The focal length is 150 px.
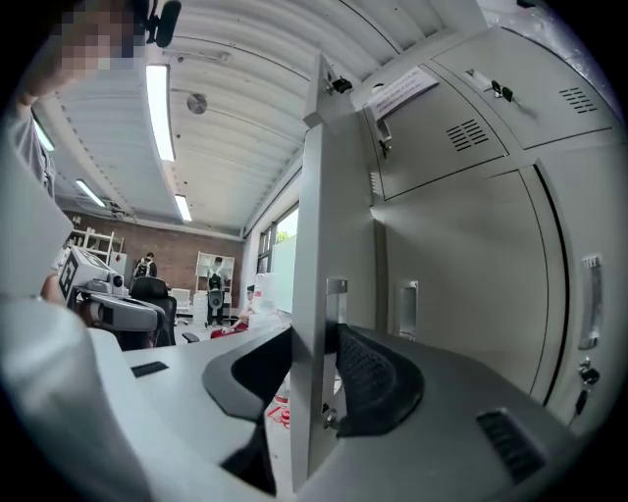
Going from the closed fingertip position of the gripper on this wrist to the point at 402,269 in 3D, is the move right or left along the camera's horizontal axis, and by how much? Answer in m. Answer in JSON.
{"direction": "right", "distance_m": 0.167}

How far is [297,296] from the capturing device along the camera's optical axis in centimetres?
9.8

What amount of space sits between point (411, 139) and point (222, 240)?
5021 millimetres

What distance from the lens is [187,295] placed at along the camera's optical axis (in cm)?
292.6

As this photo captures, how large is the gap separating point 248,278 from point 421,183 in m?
4.06

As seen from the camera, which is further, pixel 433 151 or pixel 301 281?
pixel 433 151

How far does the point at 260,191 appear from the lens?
2655 millimetres

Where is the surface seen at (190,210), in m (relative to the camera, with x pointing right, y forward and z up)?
(-3.201, 3.098, 1.137)

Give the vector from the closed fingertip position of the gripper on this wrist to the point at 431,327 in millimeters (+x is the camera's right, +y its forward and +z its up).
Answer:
(194, 83, -66)

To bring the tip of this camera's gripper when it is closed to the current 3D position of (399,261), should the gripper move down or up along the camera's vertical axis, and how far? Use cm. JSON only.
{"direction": "up", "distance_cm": 4.0}

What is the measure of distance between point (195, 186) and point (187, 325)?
310.5cm

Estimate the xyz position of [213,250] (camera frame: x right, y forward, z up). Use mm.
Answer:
(-3094, 4017, 117)

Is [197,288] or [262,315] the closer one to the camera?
[262,315]

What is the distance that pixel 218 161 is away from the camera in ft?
5.83

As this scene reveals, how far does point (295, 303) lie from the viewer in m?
0.10

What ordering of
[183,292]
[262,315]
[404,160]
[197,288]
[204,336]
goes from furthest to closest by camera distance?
[197,288], [183,292], [204,336], [262,315], [404,160]

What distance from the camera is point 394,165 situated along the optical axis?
0.28 meters

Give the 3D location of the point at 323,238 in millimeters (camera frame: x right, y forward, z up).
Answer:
(6, 102, 11)

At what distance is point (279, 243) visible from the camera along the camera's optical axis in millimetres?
2945

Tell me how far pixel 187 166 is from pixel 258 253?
2650 millimetres

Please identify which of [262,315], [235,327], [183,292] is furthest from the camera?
[183,292]

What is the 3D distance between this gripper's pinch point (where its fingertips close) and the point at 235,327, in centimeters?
220.6

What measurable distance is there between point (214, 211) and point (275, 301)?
3.15m

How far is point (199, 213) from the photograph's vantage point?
130.04 inches

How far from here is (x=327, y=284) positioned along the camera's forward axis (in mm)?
101

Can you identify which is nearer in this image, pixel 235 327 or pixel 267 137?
pixel 267 137

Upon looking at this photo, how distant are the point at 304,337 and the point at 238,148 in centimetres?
234.3
